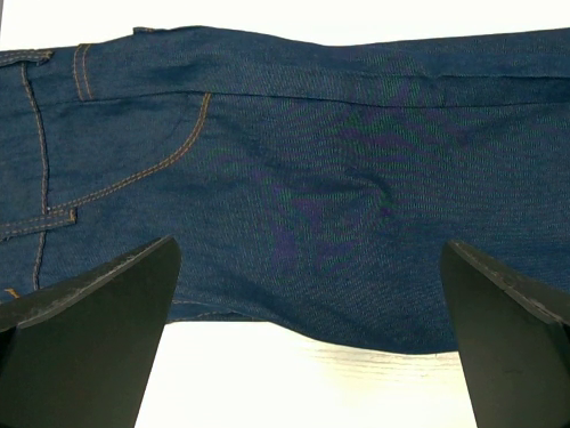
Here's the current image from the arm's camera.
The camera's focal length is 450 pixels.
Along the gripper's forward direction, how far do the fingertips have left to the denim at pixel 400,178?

12.9 centimetres

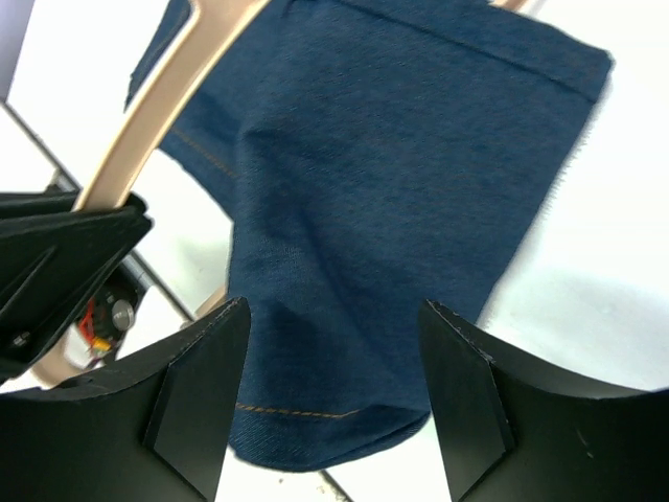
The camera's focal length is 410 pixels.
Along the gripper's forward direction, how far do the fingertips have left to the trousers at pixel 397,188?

9.6 centimetres

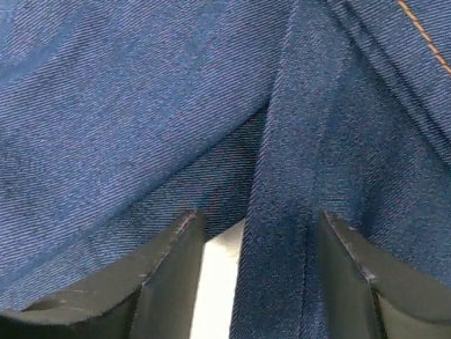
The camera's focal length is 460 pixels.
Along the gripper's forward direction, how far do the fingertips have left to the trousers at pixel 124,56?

3.3 centimetres

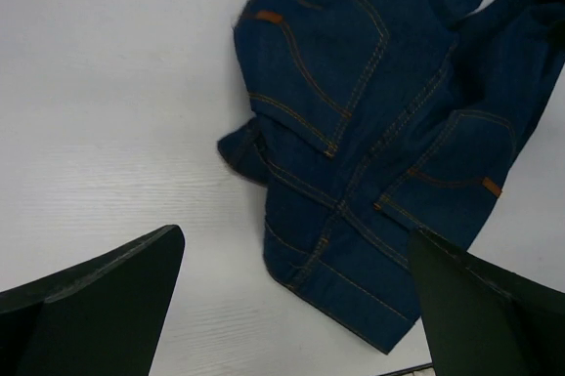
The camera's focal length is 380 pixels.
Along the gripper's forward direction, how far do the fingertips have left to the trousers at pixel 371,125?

20.4 centimetres

